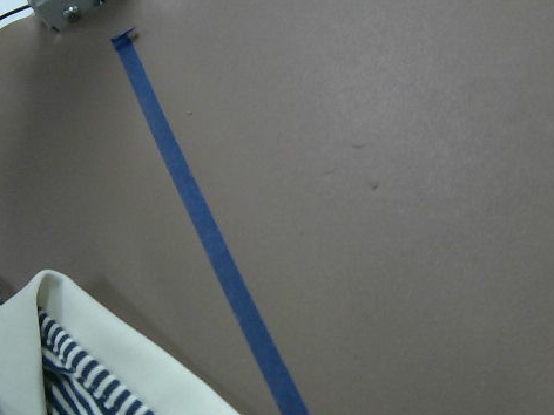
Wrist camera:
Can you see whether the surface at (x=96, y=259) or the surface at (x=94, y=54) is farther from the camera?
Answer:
the surface at (x=94, y=54)
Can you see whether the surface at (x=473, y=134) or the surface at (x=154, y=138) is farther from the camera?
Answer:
the surface at (x=154, y=138)
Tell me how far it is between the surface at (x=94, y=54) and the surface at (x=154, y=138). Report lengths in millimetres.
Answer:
77mm
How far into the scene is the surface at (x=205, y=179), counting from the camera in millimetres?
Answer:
261mm
